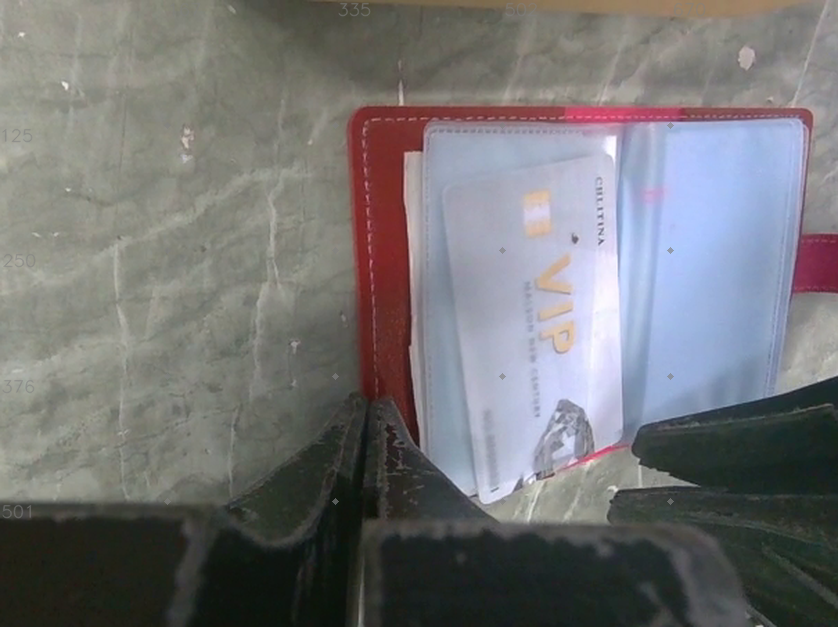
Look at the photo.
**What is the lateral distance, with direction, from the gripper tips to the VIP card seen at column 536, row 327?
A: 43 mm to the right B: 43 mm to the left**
A: 43 mm to the right

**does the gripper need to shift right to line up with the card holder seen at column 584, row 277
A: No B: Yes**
B: Yes

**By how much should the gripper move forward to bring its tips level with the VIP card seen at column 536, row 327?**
21 mm.

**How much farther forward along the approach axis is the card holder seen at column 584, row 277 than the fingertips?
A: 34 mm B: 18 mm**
A: 34 mm

